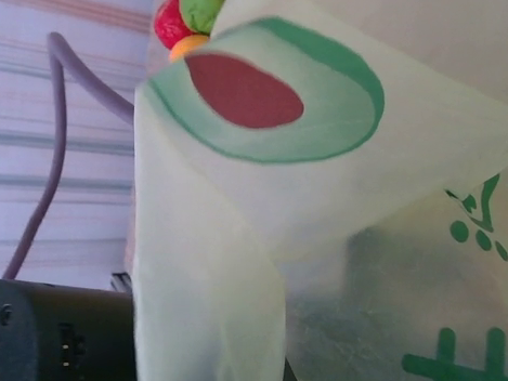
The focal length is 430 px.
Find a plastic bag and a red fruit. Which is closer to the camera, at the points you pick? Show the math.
Plastic bag: pixel (389, 106), depth: about 23.3 cm
Red fruit: pixel (170, 27), depth: about 44.9 cm
Compare the depths: 23.3 < 44.9
Answer: plastic bag
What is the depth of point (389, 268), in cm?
21.0
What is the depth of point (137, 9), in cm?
72.3
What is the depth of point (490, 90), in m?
0.229
